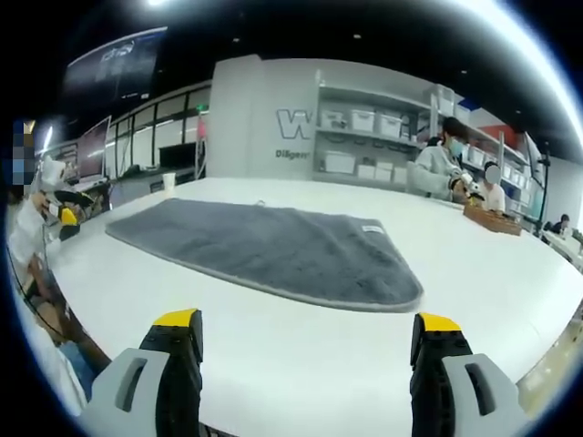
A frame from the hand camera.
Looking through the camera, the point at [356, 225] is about 44.5 cm away.
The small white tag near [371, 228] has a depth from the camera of 44.0 cm.
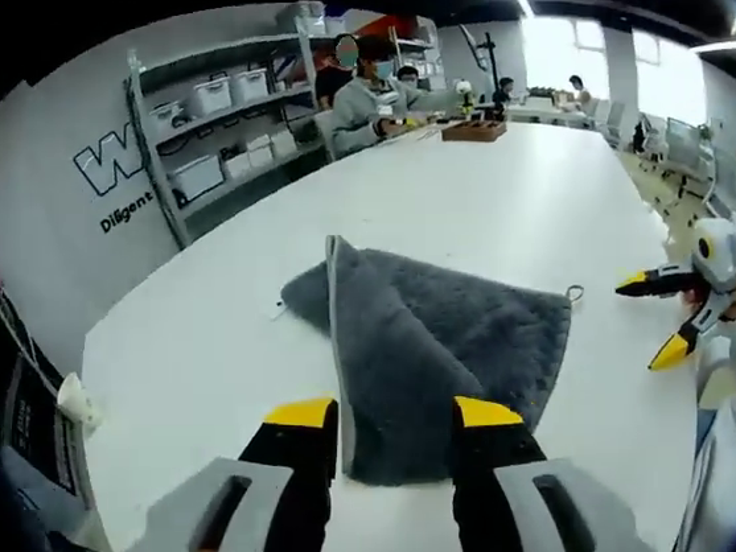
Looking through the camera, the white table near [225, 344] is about 37.2 cm away.
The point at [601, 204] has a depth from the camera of 46.0 cm.
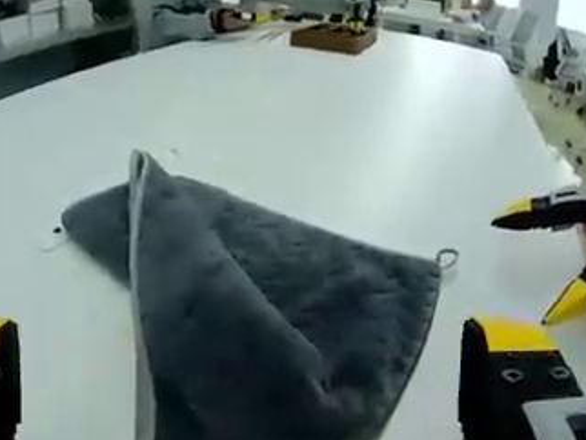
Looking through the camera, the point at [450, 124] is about 72.4 cm away.
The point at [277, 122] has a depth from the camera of 66.6 cm.
